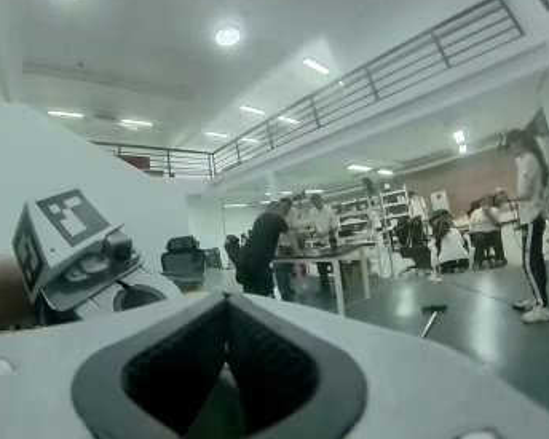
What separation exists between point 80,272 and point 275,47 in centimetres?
621.0

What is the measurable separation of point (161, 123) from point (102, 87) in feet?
8.806

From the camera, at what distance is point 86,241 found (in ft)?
0.535

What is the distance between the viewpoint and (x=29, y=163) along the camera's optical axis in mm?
2301

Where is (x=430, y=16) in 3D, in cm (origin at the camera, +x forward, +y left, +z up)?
(279.9, -273.3, 307.2)

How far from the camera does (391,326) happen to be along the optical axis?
2.222 m

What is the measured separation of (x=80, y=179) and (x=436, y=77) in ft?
18.151

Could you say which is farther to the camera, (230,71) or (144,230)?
(230,71)

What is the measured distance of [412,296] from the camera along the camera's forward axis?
2856mm

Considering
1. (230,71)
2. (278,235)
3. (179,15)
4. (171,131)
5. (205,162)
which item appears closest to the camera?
(278,235)

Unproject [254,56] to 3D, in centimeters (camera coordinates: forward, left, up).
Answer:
(501.5, 37.1, 396.3)

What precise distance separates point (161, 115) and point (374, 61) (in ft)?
21.172

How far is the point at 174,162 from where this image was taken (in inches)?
231.72

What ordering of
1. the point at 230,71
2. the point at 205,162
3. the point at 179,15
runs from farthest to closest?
1. the point at 205,162
2. the point at 230,71
3. the point at 179,15

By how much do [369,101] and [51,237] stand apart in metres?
4.515

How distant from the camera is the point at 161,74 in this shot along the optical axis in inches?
194.31

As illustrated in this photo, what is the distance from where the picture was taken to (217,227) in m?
7.249

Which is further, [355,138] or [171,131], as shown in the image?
[171,131]

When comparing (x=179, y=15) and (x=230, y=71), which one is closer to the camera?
(x=179, y=15)

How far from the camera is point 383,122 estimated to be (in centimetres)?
350.6

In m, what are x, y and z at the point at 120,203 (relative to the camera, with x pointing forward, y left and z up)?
(3.468, 2.531, 0.185)

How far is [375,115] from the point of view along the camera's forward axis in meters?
3.500

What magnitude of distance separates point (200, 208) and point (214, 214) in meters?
0.514
